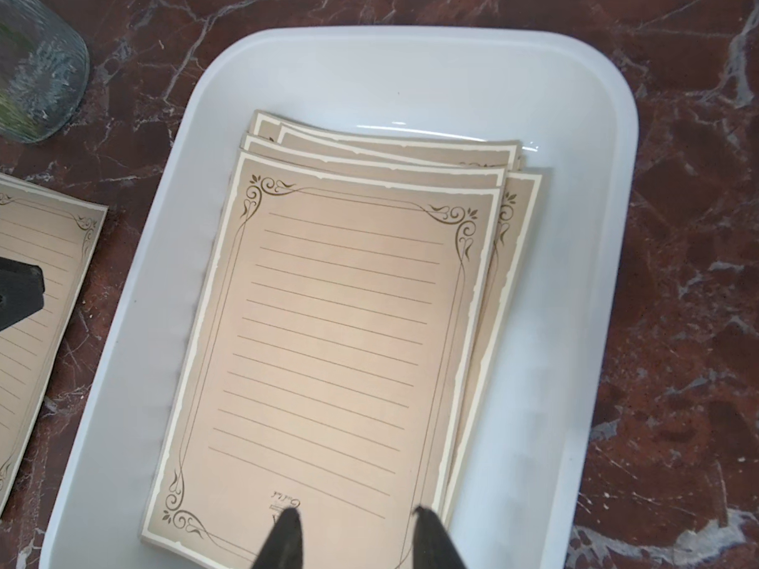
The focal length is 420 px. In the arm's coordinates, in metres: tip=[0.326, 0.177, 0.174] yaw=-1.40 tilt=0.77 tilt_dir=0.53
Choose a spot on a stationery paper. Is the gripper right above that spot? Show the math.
Stationery paper: pixel (316, 406)
Where the gripper would land: (445, 450)
Offset right in the image ≈ -0.082 m
Offset up in the image ≈ 0.021 m
Image right, in the arm's axes = (cos(yaw), sin(yaw)) = (cos(-1.40), sin(-1.40)) = (0.170, -0.985)
Image up, in the arm's axes = (-sin(yaw), cos(yaw)) = (0.985, 0.170)
Move = offset right · image right + offset up · image up = -0.082 · (0.170, -0.985) + 0.021 · (0.985, 0.170) = (0.007, 0.084) m
Goal = tip + move = (0.326, 0.177) + (0.007, 0.084) = (0.333, 0.261) m
Distance to move = √(0.007² + 0.084²) = 0.084 m
Lined up (within 0.02 m)? 0.084 ≥ 0.02, so no
